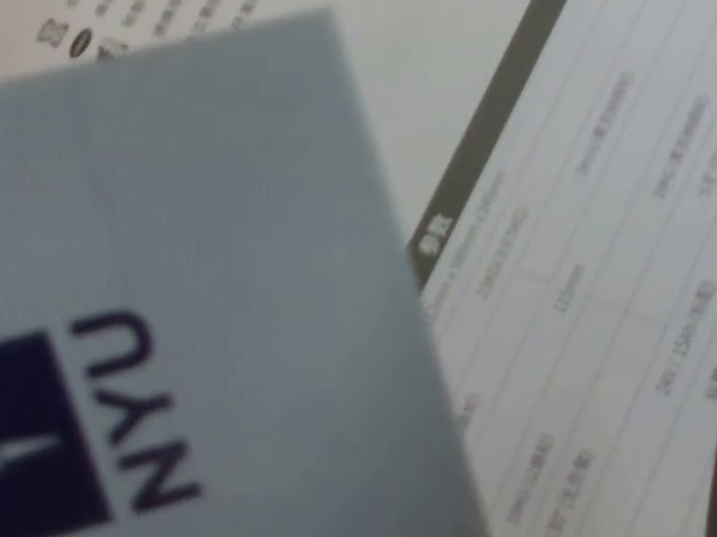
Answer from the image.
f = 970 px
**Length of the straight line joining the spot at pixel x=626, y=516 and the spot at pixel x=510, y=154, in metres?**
0.075

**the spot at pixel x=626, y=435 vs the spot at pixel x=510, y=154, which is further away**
spot at pixel x=510, y=154

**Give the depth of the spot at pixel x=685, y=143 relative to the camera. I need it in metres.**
0.184

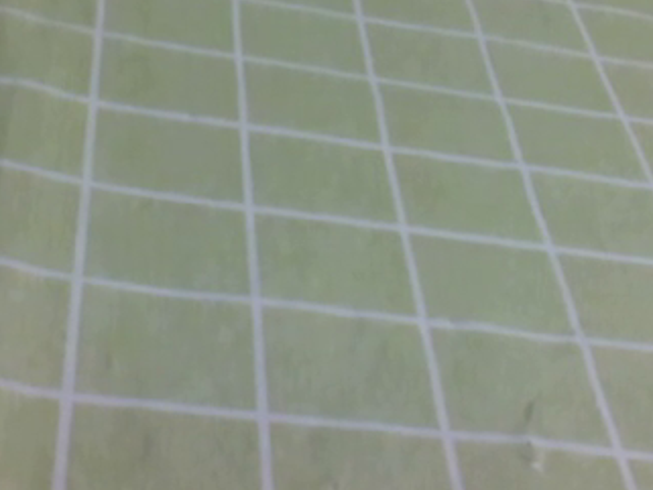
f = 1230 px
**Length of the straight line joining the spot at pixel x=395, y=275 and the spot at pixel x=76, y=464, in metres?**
0.119

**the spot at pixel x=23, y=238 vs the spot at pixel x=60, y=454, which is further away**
spot at pixel x=23, y=238

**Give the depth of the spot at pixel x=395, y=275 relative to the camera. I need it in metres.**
0.366

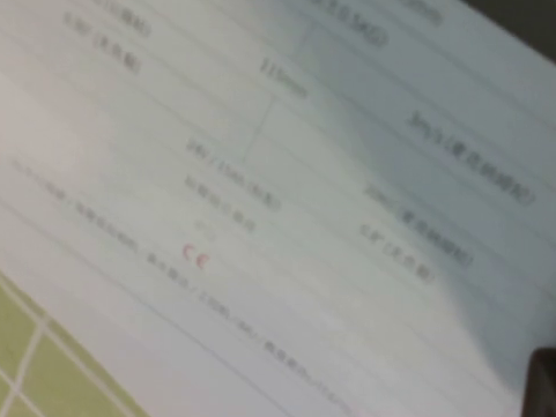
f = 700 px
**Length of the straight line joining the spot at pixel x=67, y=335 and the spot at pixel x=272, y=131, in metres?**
0.115

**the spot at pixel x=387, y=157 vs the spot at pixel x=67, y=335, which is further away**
spot at pixel x=67, y=335

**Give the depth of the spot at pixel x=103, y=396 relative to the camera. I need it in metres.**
0.213

